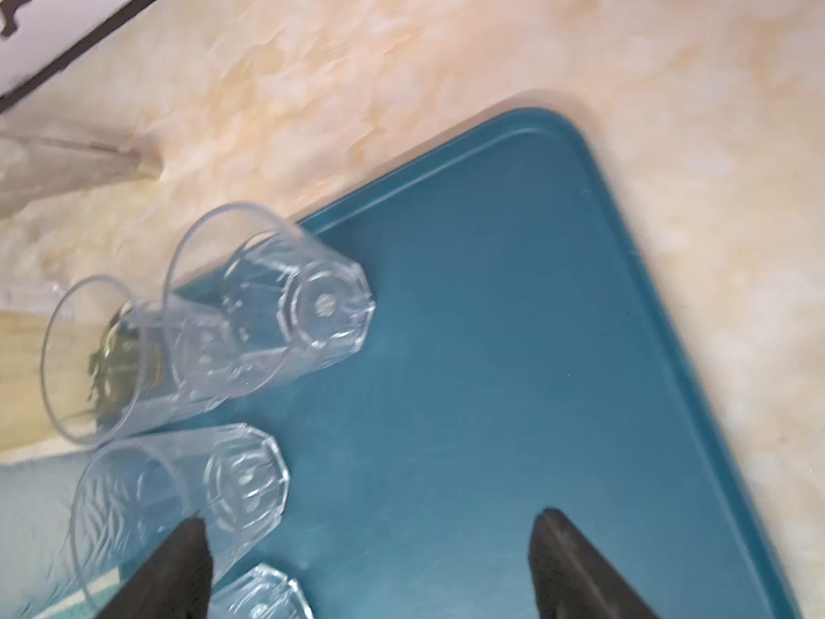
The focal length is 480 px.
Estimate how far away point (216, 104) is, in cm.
36.0
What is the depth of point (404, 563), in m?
0.263
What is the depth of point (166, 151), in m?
0.378
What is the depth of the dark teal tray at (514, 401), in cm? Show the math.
Actual size ≈ 24.8 cm
Edges: (281, 569), (697, 384)
Apparent size = √((697 - 281)² + (569 - 384)²) = 455 px
Distance = focal length · actual size / apparent size = 480 · 24.8 / 455 = 26.2 cm
